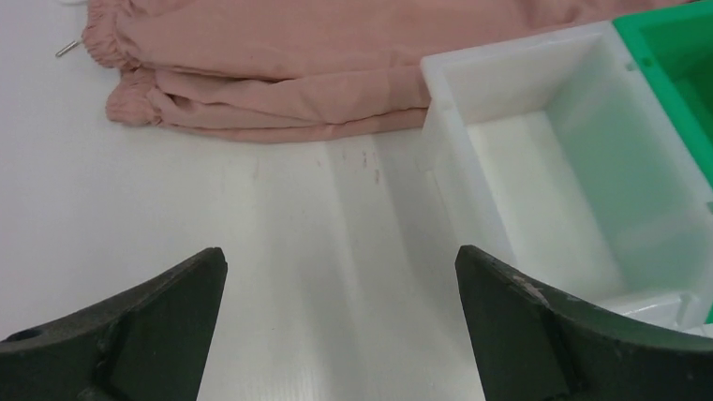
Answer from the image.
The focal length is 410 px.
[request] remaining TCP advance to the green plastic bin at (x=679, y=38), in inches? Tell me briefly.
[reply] About 7in, forward only.
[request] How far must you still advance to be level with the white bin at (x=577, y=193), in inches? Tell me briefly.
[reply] Estimated 4in.
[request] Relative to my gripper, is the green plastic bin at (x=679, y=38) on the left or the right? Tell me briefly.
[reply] It's right for the green plastic bin at (x=679, y=38).
